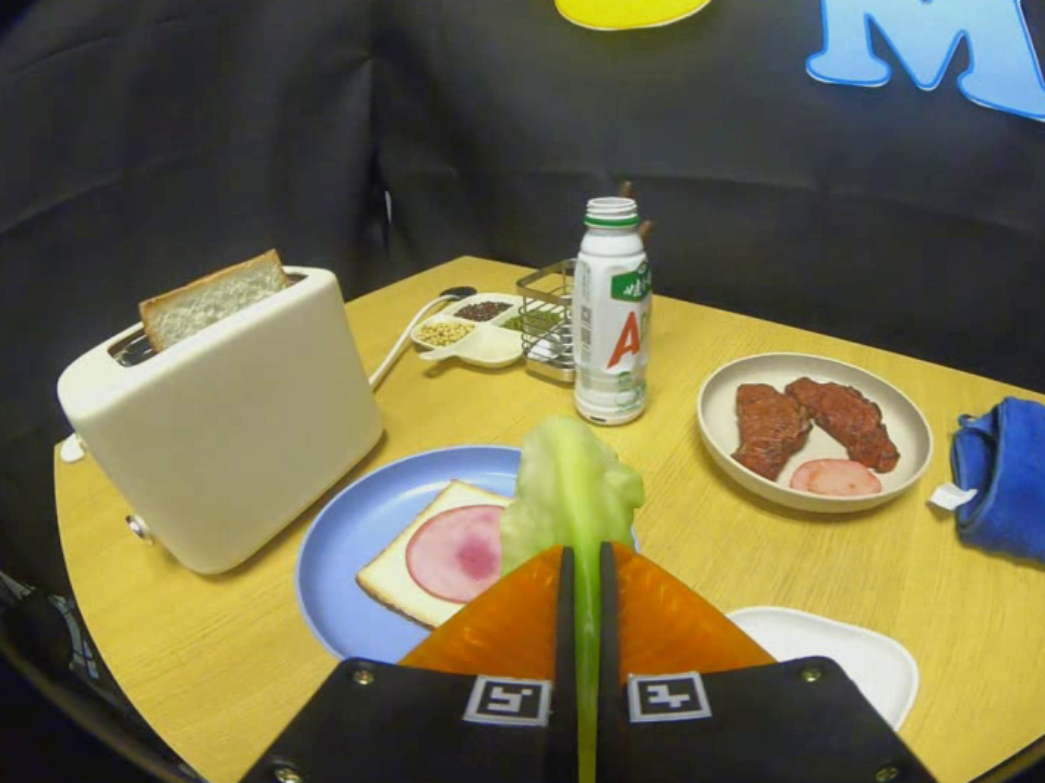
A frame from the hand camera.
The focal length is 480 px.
<question>Looking at the white bottle seen at 612,265, how wide is it? In centimetres, please.</question>
<answer>5.9</answer>
